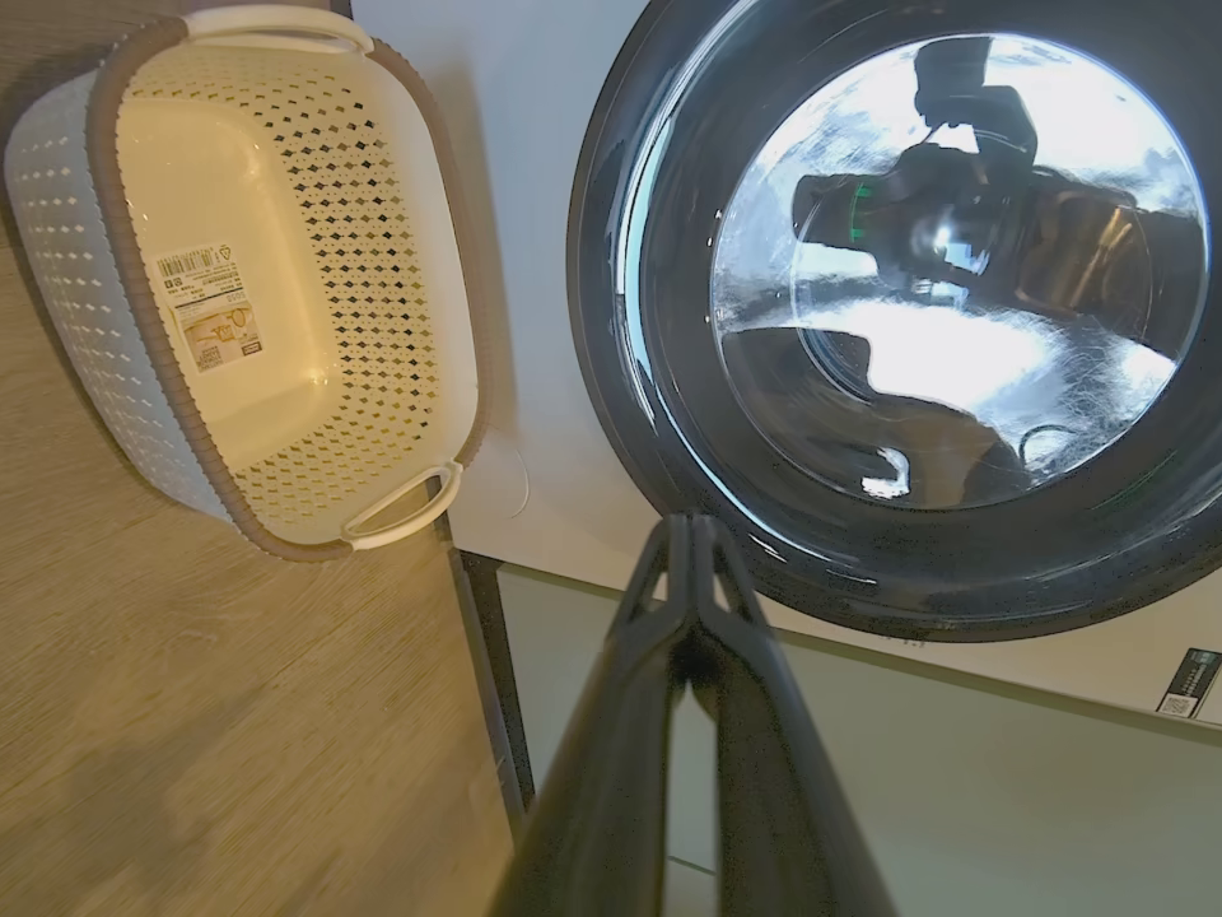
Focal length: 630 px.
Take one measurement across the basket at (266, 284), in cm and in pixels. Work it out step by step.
Physical size ≈ 24.8 cm
Opposite edges: (64, 345), (464, 225)
Apparent size = sqrt((464 - 64)^2 + (345 - 225)^2) = 418 px
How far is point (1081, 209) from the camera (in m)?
0.374
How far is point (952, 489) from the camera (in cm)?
45.1
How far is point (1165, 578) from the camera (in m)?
0.383
